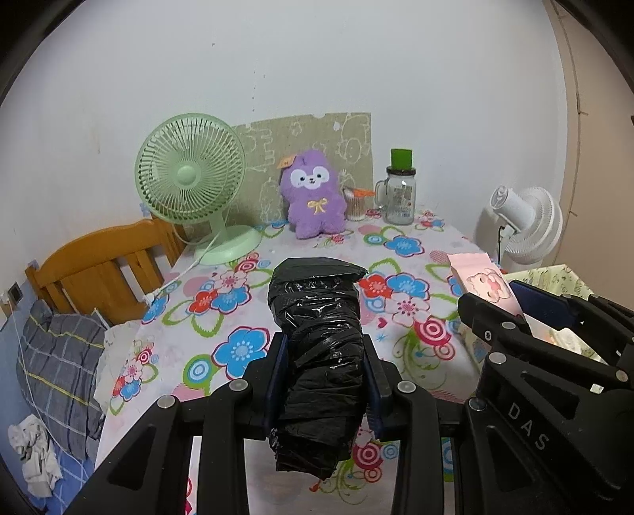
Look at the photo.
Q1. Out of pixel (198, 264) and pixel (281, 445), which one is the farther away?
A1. pixel (198, 264)

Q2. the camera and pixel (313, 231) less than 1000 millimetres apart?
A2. yes

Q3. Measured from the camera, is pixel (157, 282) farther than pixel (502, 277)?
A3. yes

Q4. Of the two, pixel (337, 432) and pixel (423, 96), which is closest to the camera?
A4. pixel (337, 432)

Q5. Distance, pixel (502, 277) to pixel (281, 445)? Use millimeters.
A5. 164

